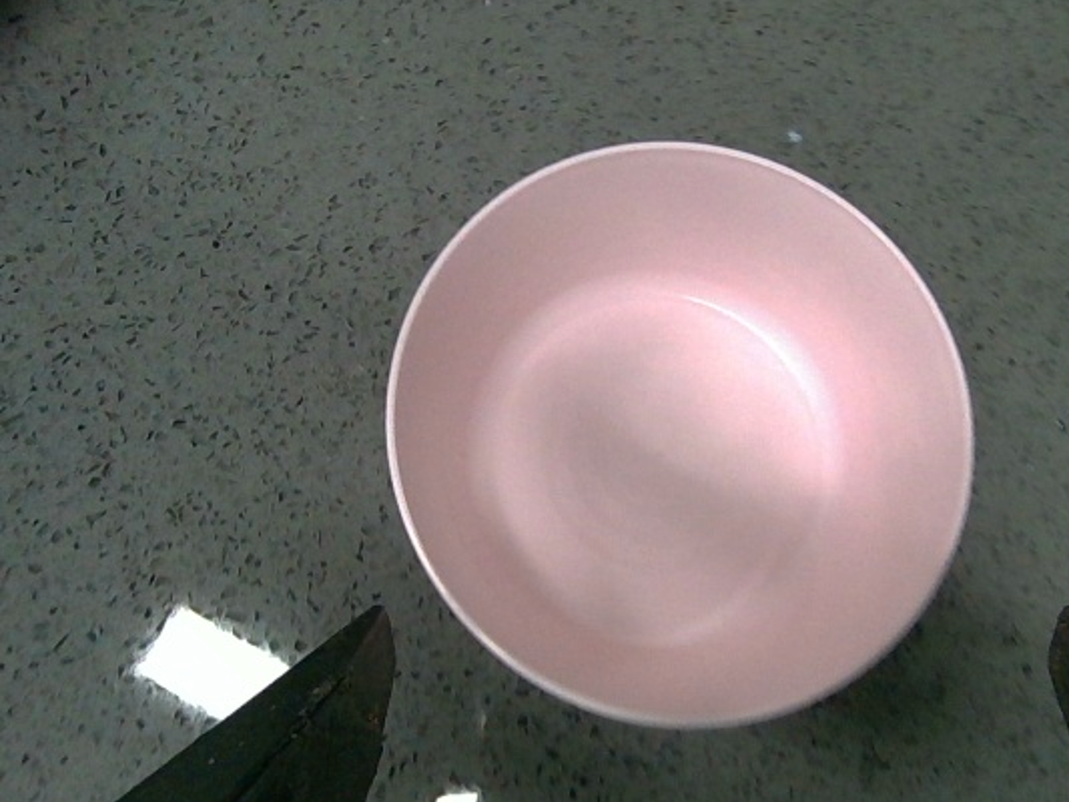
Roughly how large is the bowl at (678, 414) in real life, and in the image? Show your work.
Real size: about 12.4 cm
Opposite edges: (679, 143), (679, 726)
Size in pixels = 726 - 143 = 583 px
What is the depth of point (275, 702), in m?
0.080
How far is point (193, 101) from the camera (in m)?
0.207
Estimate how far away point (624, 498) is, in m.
0.199
